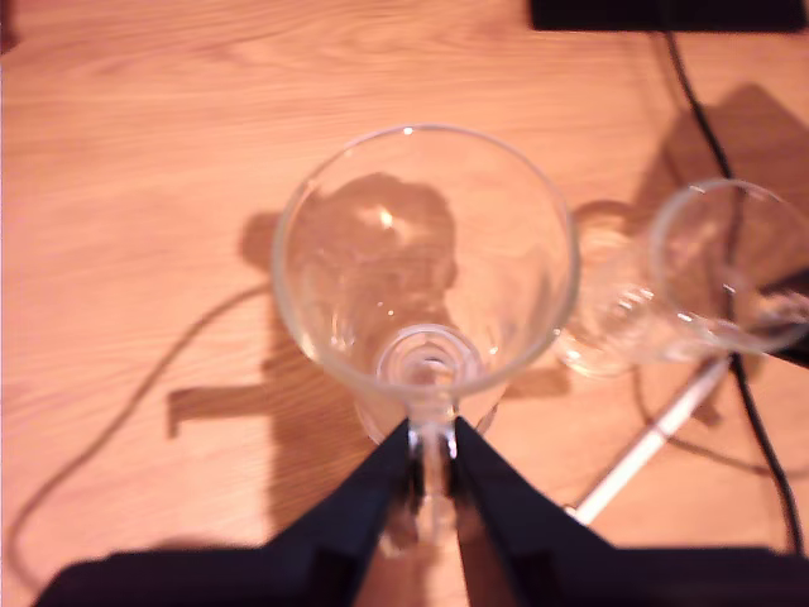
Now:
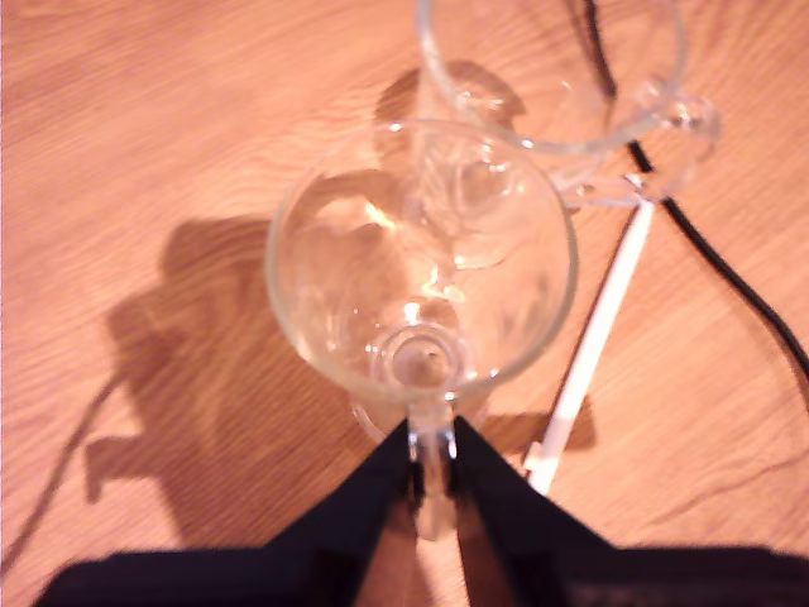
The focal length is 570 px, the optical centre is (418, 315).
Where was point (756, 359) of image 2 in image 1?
[759, 515]
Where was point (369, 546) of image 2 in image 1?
on the gripper
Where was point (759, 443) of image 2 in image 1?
hidden
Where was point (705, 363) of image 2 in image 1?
[719, 502]
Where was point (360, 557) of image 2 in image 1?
on the gripper
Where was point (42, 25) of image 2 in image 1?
[330, 62]
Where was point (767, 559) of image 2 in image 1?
on the gripper
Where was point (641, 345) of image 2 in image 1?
[675, 468]
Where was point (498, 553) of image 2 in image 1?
on the gripper
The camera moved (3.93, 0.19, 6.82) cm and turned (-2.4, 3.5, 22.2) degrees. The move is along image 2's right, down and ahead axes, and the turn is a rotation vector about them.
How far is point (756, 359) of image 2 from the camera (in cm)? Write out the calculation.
In image 1: (759, 515)
Lens distortion: small
Without the rotation = (759, 515) rotated by (2.4, -3.5, -22.2) degrees = (754, 353)
Shift in y = 353 - 359 = -6 px, too small to triangulate
Estimated depth ~ 23.8 cm
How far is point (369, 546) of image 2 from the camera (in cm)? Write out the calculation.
In image 1: it moves with the camera, so can't triangulate
Estimated depth ~ 8.0 cm
